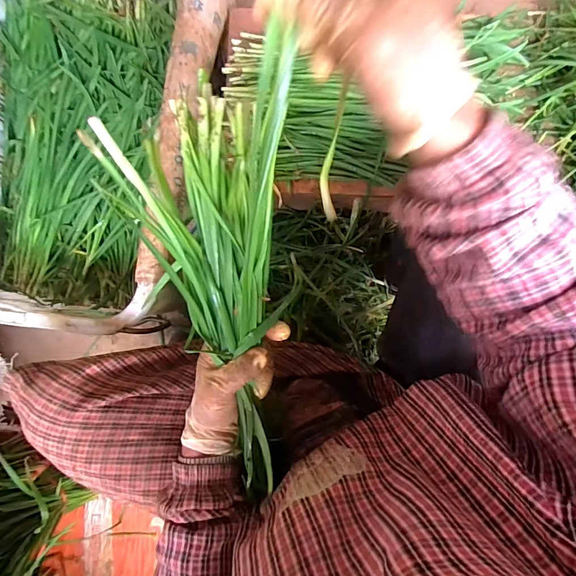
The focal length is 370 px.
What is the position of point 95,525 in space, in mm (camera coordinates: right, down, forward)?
(-386, 477, 738)

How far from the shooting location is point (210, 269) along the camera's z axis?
331 millimetres

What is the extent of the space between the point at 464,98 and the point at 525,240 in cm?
10.0

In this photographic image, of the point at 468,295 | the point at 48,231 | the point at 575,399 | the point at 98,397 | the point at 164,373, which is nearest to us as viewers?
the point at 575,399

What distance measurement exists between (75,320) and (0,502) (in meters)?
0.302

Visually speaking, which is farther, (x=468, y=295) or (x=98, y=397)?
(x=98, y=397)

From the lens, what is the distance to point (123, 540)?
746mm

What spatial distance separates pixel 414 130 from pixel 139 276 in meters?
0.409

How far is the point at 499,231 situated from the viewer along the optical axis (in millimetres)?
234

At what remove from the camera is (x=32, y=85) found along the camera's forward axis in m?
0.627

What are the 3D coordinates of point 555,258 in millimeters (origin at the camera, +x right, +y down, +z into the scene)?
(174, -19, 239)

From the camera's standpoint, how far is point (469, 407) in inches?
12.04

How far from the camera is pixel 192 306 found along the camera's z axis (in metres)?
0.350

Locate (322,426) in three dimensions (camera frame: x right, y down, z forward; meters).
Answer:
(0.039, 0.158, 0.419)

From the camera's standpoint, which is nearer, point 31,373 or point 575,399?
point 575,399

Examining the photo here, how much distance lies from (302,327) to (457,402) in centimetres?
35.6

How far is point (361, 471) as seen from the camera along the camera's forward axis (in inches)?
12.51

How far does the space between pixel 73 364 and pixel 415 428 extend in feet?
1.223

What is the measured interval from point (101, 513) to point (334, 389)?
0.606 metres

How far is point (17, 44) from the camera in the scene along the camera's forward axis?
2.077 ft

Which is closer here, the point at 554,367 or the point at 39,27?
the point at 554,367

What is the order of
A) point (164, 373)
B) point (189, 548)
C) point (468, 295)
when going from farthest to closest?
point (164, 373) → point (189, 548) → point (468, 295)

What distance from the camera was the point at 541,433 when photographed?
257 millimetres
